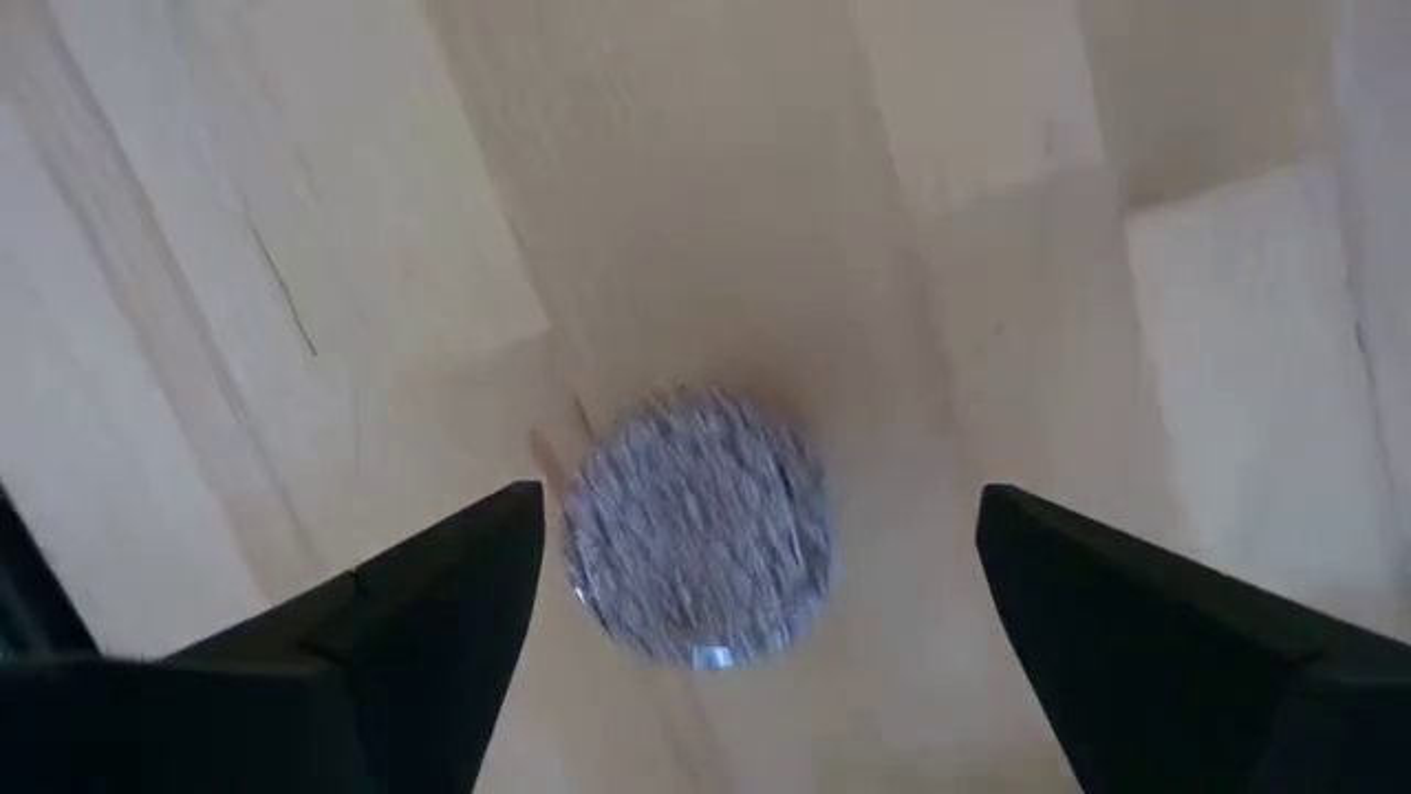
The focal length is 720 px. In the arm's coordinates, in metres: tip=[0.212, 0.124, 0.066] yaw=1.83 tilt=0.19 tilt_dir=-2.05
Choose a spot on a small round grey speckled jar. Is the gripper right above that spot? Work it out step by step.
Small round grey speckled jar: at (704, 530)
Spot straight below the gripper: (781, 428)
Gap right in the picture: about -0.016 m
Gap up in the picture: about -0.022 m
Picture right, in the arm's axes = (cos(yaw), sin(yaw)) = (cos(1.83), sin(1.83)) = (-0.256, 0.967)
Picture up, in the arm's axes = (-sin(yaw), cos(yaw)) = (-0.967, -0.256)
Move = gap right * picture right + gap up * picture up = -0.016 * (-0.256, 0.967) + (-0.022) * (-0.967, -0.256) = (0.025, -0.010) m
Goal = tip + move = (0.212, 0.124) + (0.025, -0.010) = (0.237, 0.114) m
Distance to move = sqrt(0.025^2 + (-0.010)^2) = 0.027 m
Lined up (within 0.02 m)? 0.027 >= 0.02, so no
